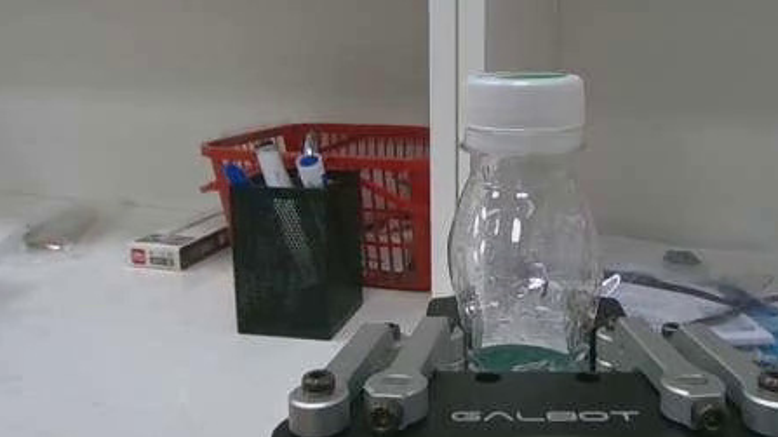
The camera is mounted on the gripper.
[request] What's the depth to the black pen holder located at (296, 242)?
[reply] 47.9 cm
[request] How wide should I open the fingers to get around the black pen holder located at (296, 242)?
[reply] 9.1 cm
